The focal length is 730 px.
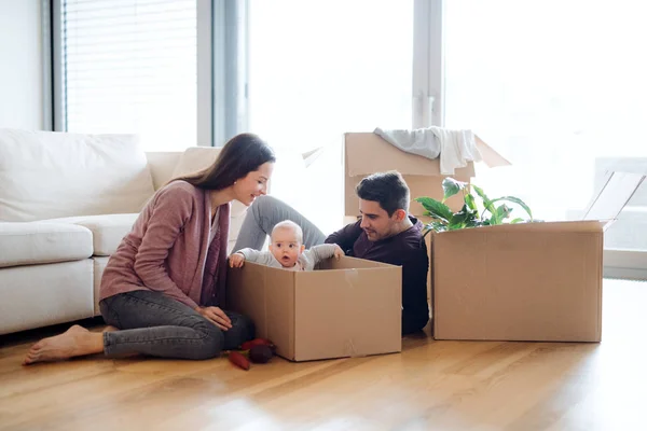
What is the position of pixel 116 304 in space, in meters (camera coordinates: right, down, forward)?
(-0.66, 0.28, 2.34)

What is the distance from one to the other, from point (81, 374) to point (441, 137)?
1857 millimetres

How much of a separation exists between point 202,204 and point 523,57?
2.48m

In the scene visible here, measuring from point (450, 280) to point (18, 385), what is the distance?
53.7 inches

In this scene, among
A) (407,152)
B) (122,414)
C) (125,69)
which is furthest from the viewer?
(125,69)

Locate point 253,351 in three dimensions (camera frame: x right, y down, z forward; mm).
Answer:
(-207, 406, 2180)

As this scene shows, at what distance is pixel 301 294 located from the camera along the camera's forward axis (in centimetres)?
215

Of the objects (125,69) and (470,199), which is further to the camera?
(125,69)

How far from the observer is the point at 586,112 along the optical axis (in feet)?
13.2

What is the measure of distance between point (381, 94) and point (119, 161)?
1617 millimetres

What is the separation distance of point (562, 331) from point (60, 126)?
4045 millimetres

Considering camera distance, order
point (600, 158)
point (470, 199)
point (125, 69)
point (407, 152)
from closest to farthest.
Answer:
point (470, 199) < point (407, 152) < point (600, 158) < point (125, 69)

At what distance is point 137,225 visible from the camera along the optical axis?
2414 millimetres

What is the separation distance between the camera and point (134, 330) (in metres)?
2.22

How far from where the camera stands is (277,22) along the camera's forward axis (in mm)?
4598

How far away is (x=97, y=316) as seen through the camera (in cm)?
290

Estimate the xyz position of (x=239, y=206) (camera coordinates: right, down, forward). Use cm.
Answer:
(-38, -4, 332)

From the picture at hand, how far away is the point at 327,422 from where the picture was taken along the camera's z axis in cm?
163

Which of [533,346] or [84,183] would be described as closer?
[533,346]

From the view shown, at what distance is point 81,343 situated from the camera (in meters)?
2.20

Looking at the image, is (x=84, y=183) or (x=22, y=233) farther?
(x=84, y=183)

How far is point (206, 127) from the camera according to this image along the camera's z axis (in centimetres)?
472

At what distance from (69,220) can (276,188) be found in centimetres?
99
